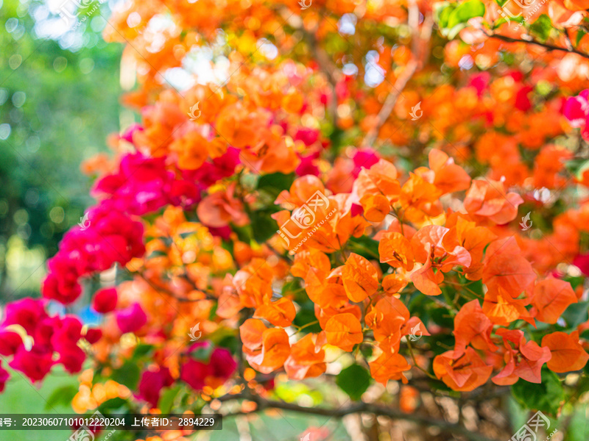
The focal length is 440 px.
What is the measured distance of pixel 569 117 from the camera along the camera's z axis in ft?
2.61

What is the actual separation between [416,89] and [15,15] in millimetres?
9012

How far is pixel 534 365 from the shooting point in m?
0.49

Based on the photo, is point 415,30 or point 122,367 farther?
point 415,30

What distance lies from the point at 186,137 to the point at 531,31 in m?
0.58

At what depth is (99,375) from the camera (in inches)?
38.2

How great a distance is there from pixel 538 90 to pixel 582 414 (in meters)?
2.53

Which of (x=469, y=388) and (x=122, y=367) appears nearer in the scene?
(x=469, y=388)

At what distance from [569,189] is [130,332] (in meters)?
1.82

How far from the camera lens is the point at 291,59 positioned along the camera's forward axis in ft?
6.56

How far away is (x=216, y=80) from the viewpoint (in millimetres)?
1679

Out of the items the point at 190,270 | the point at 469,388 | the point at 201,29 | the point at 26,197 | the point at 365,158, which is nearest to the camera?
the point at 469,388

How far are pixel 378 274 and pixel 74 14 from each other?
1.31m

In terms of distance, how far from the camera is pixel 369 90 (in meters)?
2.03

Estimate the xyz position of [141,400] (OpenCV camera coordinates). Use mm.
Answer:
(-328, 388, 955)

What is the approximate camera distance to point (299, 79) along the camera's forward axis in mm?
1380

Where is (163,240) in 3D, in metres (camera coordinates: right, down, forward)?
(-0.36, 0.06, 1.21)

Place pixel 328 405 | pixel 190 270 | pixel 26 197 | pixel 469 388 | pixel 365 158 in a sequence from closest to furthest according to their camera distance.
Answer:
pixel 469 388, pixel 365 158, pixel 190 270, pixel 328 405, pixel 26 197

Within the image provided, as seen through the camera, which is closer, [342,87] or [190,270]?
[190,270]

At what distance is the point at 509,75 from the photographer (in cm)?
167

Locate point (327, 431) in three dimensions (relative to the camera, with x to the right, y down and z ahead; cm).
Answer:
(14, 93, 193)

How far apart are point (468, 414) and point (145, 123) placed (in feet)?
4.86

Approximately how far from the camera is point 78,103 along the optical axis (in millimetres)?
9241
